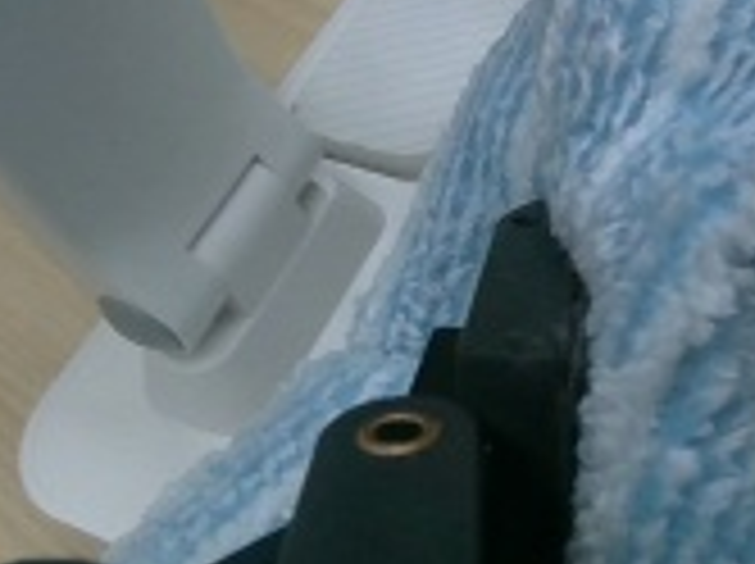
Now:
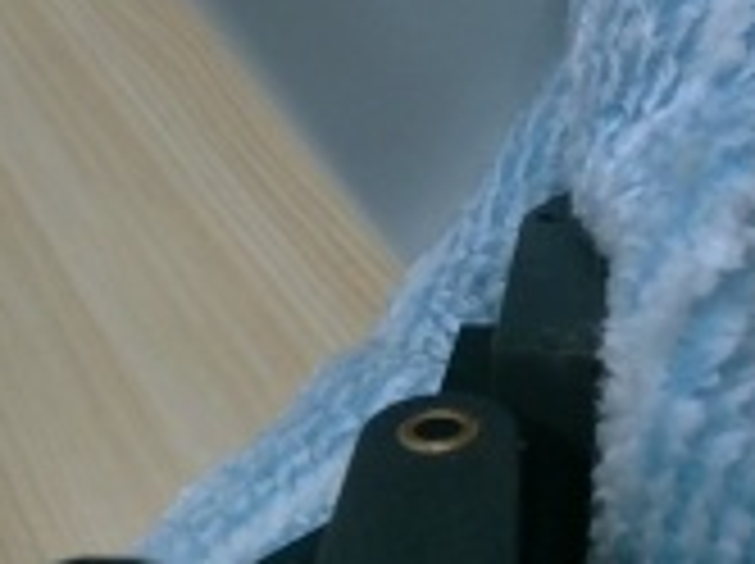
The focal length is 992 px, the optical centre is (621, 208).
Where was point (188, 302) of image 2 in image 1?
out of view
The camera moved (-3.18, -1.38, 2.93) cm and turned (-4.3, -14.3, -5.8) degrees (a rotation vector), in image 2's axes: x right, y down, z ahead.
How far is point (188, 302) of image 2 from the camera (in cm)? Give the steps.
Match in image 1: out of view, so can't triangulate
Depth by eye ≈ 19.2 cm
